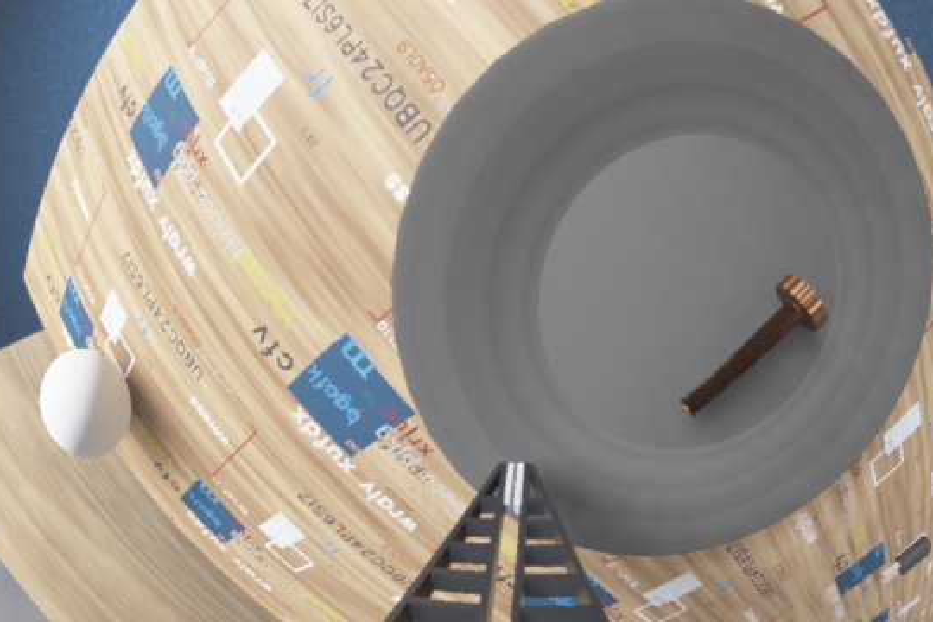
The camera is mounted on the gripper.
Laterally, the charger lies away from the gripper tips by 311 mm right.
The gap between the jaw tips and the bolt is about 106 mm.
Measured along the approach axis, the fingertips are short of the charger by 24 mm.
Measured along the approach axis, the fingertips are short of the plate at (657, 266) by 26 mm.
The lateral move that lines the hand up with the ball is 236 mm left.
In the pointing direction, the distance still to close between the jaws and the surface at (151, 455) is 29 mm.
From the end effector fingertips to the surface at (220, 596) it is 426 mm.
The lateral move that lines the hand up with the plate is 50 mm right.
